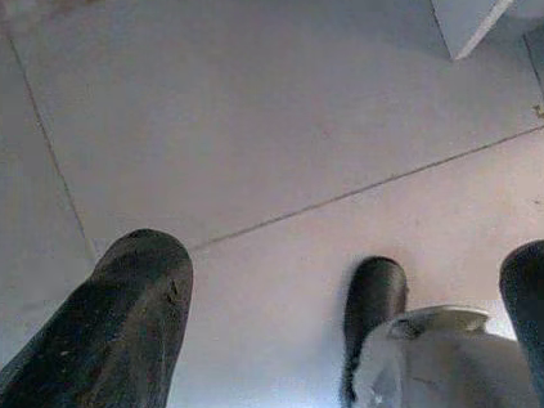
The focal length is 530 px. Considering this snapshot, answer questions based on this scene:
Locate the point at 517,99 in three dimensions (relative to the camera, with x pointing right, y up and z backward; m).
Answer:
(0.287, 0.122, -0.600)

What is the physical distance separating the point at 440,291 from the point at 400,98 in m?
0.234

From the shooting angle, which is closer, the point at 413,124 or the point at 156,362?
the point at 156,362

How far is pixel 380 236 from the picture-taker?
2.030ft

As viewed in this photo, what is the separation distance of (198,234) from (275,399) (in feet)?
0.737

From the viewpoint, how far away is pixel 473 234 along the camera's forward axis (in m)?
0.602

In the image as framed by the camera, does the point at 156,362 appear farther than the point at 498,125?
No

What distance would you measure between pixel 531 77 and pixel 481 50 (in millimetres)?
66

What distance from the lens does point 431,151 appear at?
2.009 feet

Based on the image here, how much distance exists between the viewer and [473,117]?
60.6 centimetres

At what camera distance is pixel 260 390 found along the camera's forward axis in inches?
25.20

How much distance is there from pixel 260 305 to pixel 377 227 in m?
0.171

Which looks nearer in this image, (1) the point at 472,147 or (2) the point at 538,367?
(2) the point at 538,367

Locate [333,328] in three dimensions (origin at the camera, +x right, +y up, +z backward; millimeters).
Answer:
(75, -151, -625)

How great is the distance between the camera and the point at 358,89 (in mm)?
628

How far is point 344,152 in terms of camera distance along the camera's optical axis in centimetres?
62.8

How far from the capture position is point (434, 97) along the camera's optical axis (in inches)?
24.16

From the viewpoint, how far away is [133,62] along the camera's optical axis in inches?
26.84

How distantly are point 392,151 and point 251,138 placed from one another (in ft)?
0.561

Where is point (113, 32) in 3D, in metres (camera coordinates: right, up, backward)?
(-0.196, 0.213, -0.689)
